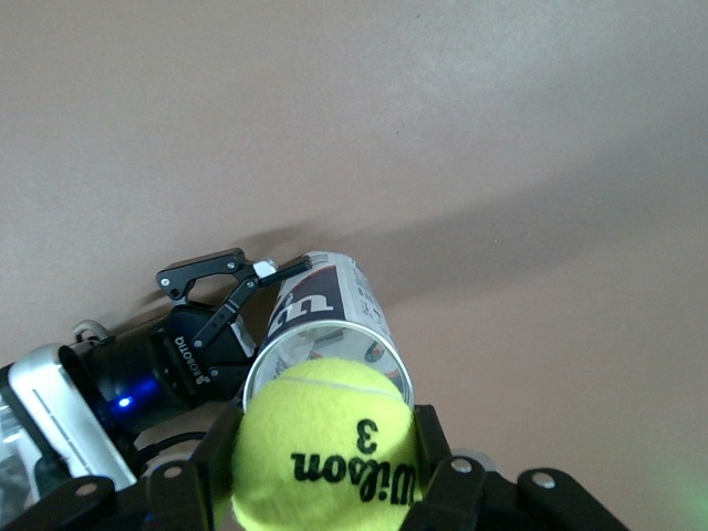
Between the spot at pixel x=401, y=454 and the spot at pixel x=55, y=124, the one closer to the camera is the spot at pixel x=401, y=454.
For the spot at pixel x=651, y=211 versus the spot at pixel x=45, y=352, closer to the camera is the spot at pixel x=45, y=352.
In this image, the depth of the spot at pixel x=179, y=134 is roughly 35.5 centimeters.
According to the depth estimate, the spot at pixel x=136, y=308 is 38.4 centimeters from the camera.
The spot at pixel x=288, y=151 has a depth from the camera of 36.4 centimeters.
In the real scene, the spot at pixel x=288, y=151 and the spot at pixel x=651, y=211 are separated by 33.8 centimeters, point to point.
